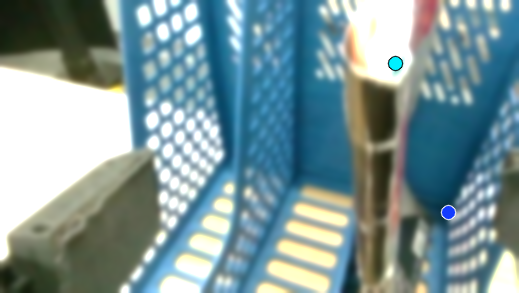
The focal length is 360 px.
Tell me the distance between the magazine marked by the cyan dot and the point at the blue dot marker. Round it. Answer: approximately 13 in
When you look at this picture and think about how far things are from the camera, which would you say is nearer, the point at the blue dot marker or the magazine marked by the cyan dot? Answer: the magazine marked by the cyan dot
